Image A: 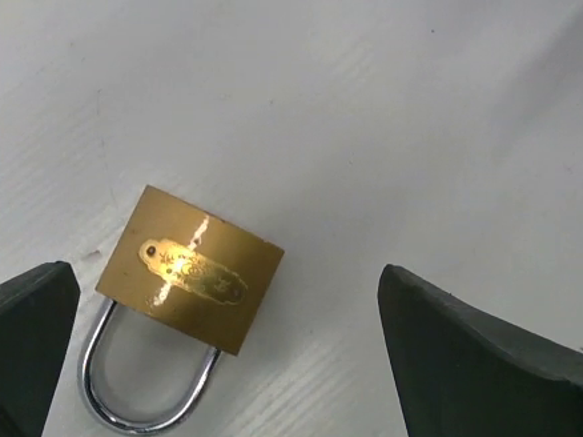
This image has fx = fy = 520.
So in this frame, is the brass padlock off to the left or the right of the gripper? left
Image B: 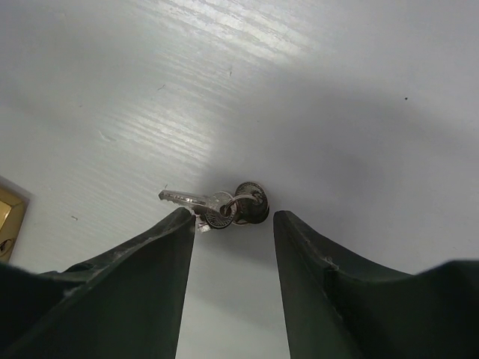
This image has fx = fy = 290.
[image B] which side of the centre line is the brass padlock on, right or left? left
